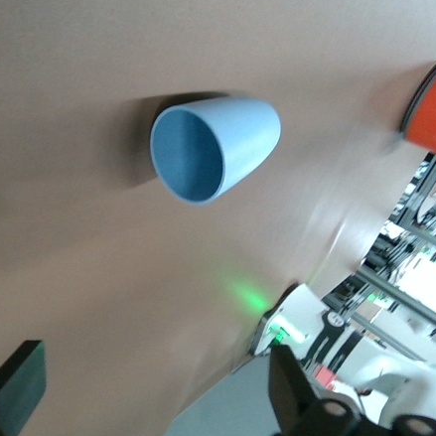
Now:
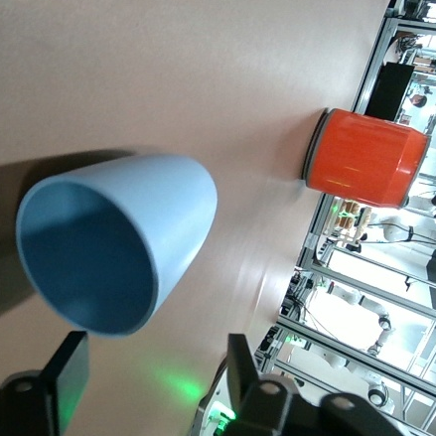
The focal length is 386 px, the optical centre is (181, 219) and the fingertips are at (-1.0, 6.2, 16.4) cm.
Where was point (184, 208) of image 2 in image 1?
[250, 134]
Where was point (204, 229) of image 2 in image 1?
[263, 152]
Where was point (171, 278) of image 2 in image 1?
[234, 174]
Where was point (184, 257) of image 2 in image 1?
[245, 165]
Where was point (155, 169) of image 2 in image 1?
[237, 106]
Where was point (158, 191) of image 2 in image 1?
[234, 120]
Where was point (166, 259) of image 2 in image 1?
[232, 162]
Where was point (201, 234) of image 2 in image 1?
[259, 155]
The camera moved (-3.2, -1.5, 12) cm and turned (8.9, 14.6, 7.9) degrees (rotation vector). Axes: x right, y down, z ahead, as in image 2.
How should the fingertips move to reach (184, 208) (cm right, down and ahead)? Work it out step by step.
In image 1: (250, 134)
Lens distortion: small
With the camera's turn undone = (250, 134) rotated by (-8.9, -14.6, -7.9) degrees = (143, 194)
Disparity in x = 143 - 184 = -41 px
Pixels from centre = 143 - 181 = -38 px
Depth = (focal length * move right - pixels from centre * move ahead) / disparity = (386 * (-3.2) - (-38) * 12) / (-41) = (-1235.2 - (-456)) / (-41) = -779.2 / (-41) = 19.0 cm
Right of the camera = (x - centre x) * depth / focal length = (184 - 181) * 19.0 / 386 = 0.1 cm
Down from the camera = (y - centre y) * depth / focal length = (208 - 219) * 19.0 / 386 = -0.5 cm
From the fingertips = (right, down, depth) - fingertips = (0.1, -0.5, 19.0) - (-1.0, 6.2, 16.4) = (1.1, -6.7, 2.6) cm
Between the fingers? no
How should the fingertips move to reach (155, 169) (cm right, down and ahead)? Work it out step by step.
In image 1: (237, 106)
Lens distortion: small
With the camera's turn undone = (237, 106) rotated by (-8.9, -14.6, -7.9) degrees = (126, 169)
Disparity in x = 126 - 155 = -29 px
Pixels from centre = 126 - 181 = -55 px
Depth = (focal length * move right - pixels from centre * move ahead) / disparity = (386 * (-3.2) - (-55) * 12) / (-29) = (-1235.2 - (-660)) / (-29) = -575.2 / (-29) = 19.8 cm
Right of the camera = (x - centre x) * depth / focal length = (155 - 181) * 19.8 / 386 = -1.3 cm
Down from the camera = (y - centre y) * depth / focal length = (169 - 219) * 19.8 / 386 = -2.6 cm
From the fingertips = (right, down, depth) - fingertips = (-1.3, -2.6, 19.8) - (-1.0, 6.2, 16.4) = (-0.3, -8.8, 3.4) cm
Between the fingers? no
